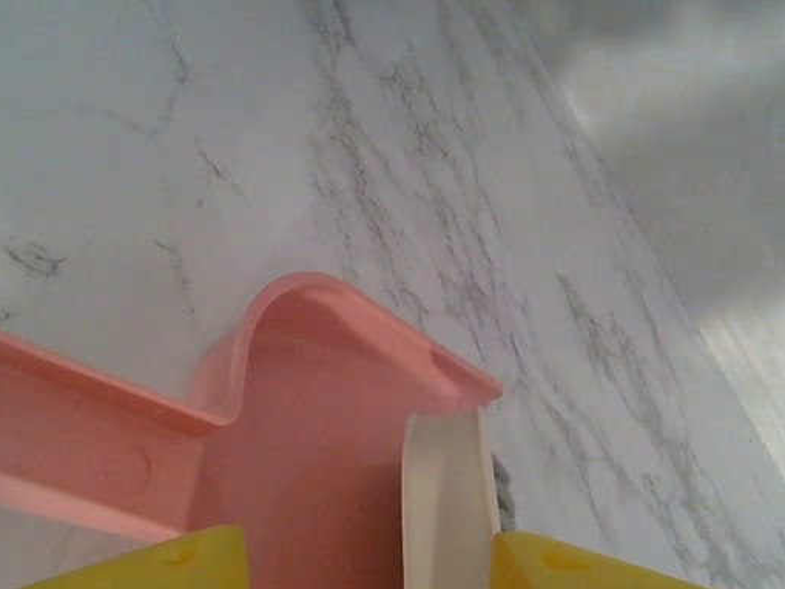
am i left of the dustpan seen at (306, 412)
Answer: No
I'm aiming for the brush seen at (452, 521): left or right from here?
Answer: Right
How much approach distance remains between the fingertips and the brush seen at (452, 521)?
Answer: About 5.0 cm
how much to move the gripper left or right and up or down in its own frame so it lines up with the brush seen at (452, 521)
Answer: Right by 2.1 cm, then down by 3.9 cm
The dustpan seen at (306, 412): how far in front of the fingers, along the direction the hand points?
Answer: About 9.1 cm
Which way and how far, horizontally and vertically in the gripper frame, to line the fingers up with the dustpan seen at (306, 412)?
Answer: Left by 2.0 cm, then down by 3.2 cm
